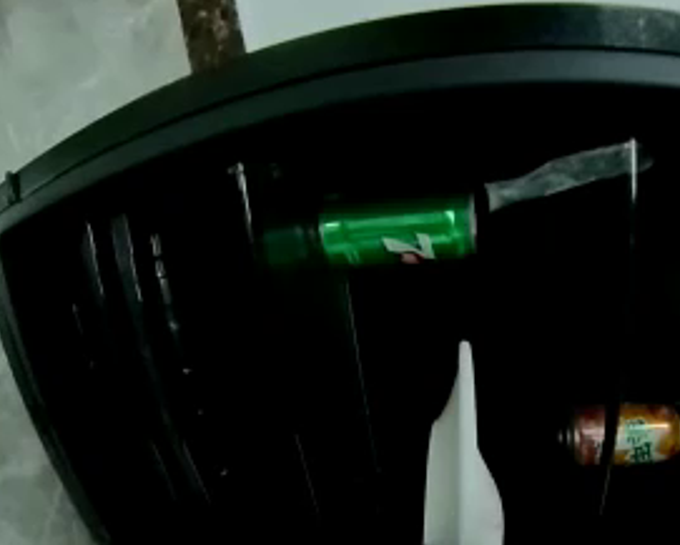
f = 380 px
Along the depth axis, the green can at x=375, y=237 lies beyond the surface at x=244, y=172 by 5.4 cm.
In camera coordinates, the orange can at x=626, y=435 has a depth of 25.0 cm.
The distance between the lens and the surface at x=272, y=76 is 15.7 cm.
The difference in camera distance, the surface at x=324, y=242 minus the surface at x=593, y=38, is 17.0 cm.
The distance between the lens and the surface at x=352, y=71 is 14.6 cm.
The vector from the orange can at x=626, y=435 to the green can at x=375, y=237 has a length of 27.8 cm.
